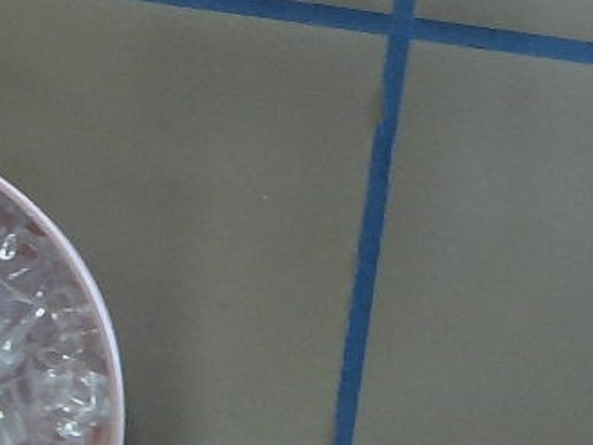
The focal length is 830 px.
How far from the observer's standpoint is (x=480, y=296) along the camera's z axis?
38.9cm

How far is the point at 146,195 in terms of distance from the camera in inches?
15.08

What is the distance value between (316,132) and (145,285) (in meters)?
0.106

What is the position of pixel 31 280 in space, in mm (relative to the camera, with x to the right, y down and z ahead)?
(-107, 23, 333)

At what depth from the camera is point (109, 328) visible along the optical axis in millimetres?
293

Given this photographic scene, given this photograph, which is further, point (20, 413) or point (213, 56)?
point (213, 56)

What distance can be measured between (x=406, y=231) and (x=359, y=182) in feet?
0.102

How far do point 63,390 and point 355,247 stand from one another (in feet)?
0.467

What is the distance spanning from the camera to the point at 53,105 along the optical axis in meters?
0.380

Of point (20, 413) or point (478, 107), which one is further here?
point (478, 107)

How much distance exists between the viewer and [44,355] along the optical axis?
0.335 m

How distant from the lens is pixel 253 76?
382 mm

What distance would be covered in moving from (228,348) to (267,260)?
0.045m

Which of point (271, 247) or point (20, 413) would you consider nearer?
point (20, 413)

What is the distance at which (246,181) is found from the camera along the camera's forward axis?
0.384m

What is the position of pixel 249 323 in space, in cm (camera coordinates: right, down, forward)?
(-2.2, 4.6, 38.7)

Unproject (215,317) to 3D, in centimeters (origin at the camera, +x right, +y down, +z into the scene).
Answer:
(-3.8, 4.4, 38.6)

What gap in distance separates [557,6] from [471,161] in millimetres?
82

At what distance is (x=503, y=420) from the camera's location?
0.391 metres

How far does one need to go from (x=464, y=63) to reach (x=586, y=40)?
0.057 m

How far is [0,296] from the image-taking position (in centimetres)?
33.2
